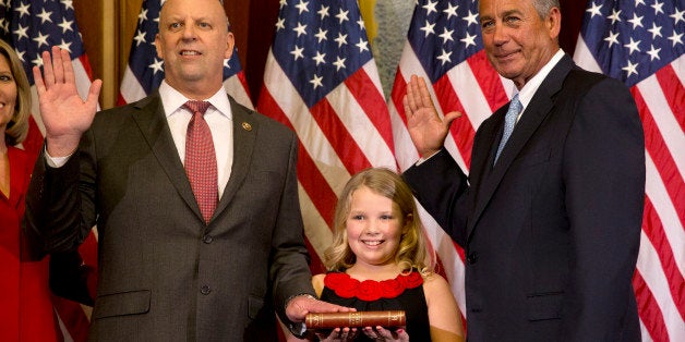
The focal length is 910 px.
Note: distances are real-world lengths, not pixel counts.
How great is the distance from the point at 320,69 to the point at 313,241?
75 cm

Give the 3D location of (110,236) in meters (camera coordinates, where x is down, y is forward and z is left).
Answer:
(0.20, 2.79, 0.71)

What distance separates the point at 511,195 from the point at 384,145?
146 cm

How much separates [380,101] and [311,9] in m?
0.53

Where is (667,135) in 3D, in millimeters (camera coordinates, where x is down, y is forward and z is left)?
(-141, 3609, -1287)

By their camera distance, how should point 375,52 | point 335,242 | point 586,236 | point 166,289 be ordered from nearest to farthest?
point 586,236 → point 166,289 → point 335,242 → point 375,52

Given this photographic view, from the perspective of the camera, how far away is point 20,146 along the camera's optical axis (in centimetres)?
386

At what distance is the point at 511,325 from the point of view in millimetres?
2379

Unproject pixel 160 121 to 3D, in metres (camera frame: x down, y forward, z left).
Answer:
(-0.16, 2.93, 0.59)

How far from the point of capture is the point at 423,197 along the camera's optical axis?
2.83m

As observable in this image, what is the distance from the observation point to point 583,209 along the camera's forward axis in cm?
222

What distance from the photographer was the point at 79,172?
2564mm

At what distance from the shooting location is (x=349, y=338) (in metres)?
2.69

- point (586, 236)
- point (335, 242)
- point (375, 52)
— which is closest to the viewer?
point (586, 236)

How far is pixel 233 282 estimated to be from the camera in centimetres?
280

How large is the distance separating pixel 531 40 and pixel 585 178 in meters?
0.53

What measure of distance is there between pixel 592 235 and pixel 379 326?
0.73 meters

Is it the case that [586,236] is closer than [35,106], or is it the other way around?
[586,236]

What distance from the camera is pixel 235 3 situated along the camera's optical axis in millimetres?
4406

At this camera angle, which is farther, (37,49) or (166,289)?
(37,49)

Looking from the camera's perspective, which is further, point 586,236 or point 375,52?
point 375,52

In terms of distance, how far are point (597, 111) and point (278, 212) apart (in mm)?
1128

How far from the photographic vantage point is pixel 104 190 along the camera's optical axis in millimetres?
2820
